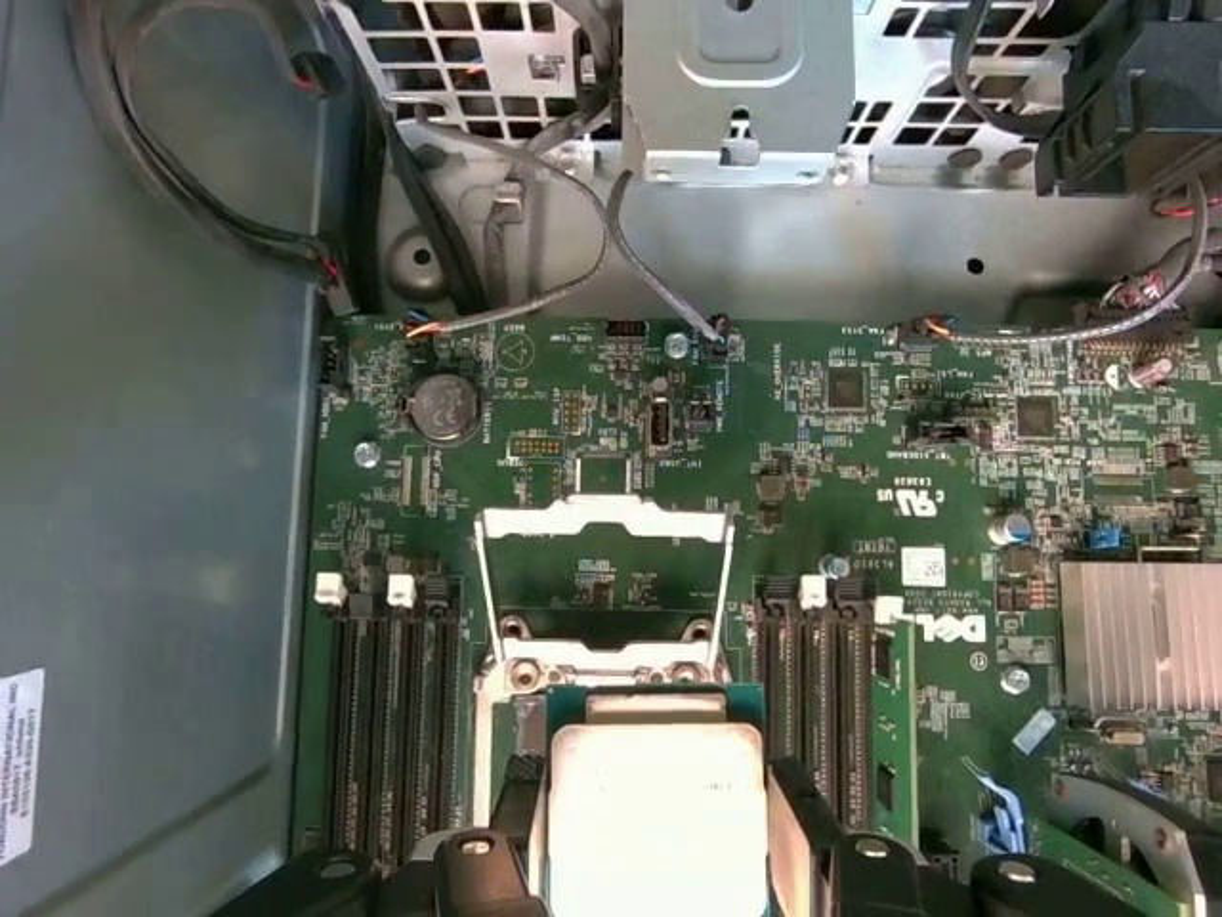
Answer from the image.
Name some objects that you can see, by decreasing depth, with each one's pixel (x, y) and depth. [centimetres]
gray cable: [520, 155]; 25.0 cm
gray cable: [579, 123]; 22.8 cm
green motherboard: [963, 579]; 22.5 cm
black memory slot: [445, 629]; 22.2 cm
black memory slot: [354, 663]; 22.1 cm
black memory slot: [413, 673]; 22.0 cm
black memory slot: [768, 644]; 21.9 cm
black memory slot: [384, 784]; 21.8 cm
black memory slot: [804, 703]; 21.7 cm
black memory slot: [856, 677]; 21.7 cm
black memory slot: [827, 761]; 21.5 cm
silver heat sink: [1138, 637]; 21.0 cm
gray cable: [686, 310]; 18.3 cm
metal drive bracket: [642, 518]; 17.8 cm
gray cable: [104, 60]; 13.1 cm

